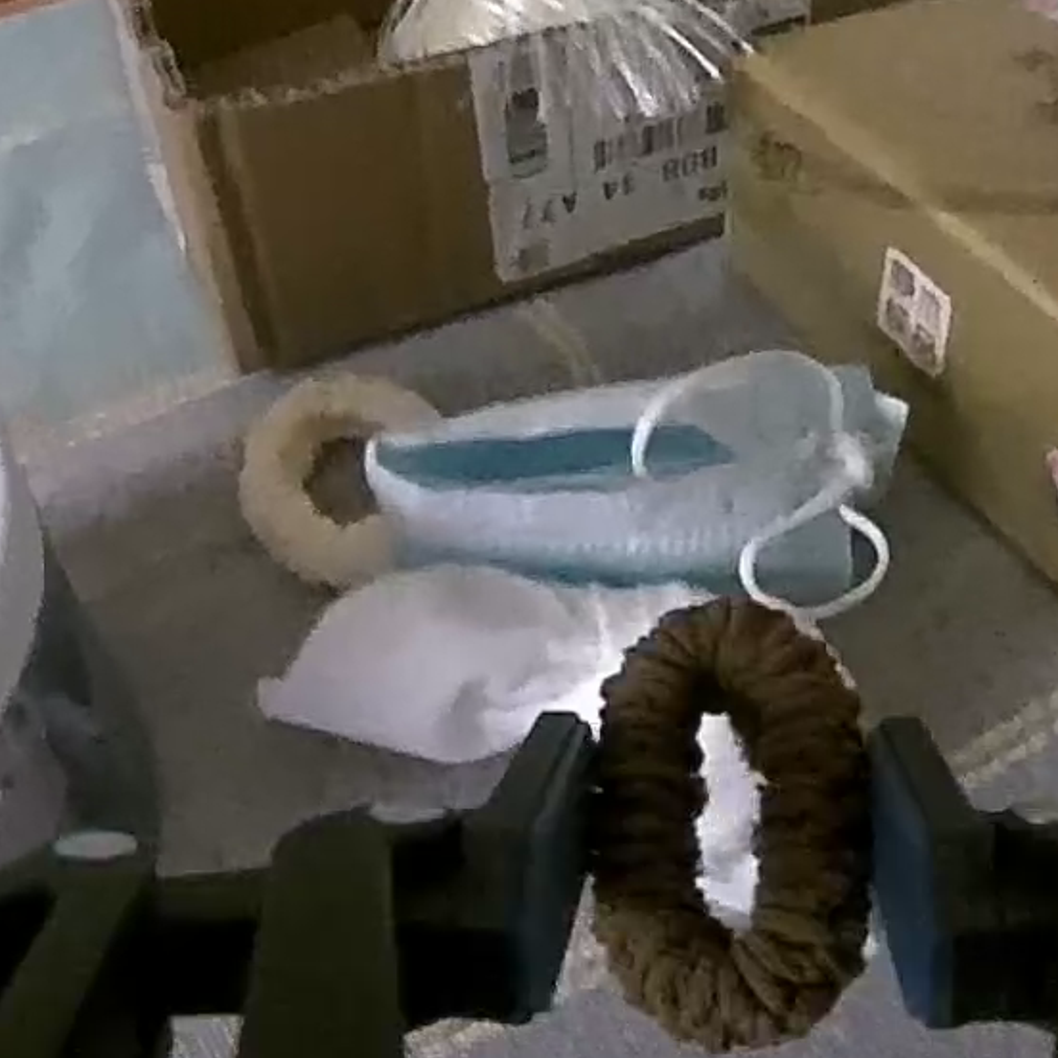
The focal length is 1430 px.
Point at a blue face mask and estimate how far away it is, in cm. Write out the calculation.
Position in the image: (733, 476)
Edge pixels: (402, 433), (877, 494)
Span in the image = sqrt((877 - 402)^2 + (494 - 433)^2) = 479 px
Real span: about 7.9 cm
Distance = focal length * real span / span in the image = 1430 * 7.9 / 479 = 23.6 cm
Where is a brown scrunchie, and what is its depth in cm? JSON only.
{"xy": [723, 986], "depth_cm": 12.9}
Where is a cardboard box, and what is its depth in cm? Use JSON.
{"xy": [349, 198], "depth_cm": 26.9}
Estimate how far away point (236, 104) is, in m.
0.243
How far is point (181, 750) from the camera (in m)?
0.226
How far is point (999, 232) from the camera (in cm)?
23.3
